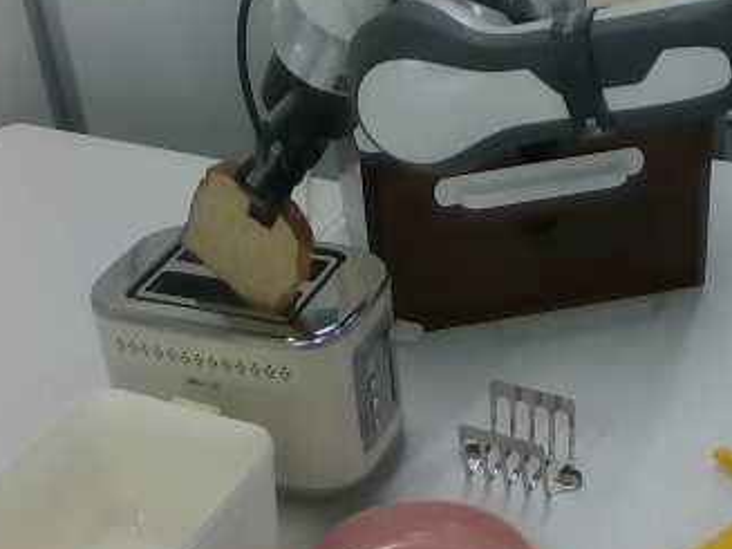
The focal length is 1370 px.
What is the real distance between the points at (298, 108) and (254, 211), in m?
0.140
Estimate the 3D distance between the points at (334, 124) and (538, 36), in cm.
24.9
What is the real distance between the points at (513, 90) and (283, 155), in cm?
26.5
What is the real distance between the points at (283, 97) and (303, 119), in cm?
2.0
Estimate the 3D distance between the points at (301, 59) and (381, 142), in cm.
13.6
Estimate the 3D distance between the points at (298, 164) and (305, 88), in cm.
7.7
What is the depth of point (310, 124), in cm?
93.2
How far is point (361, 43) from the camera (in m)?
0.768
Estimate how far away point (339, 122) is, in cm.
93.4
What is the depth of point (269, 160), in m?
0.957
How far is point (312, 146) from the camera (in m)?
0.972
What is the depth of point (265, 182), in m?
0.953
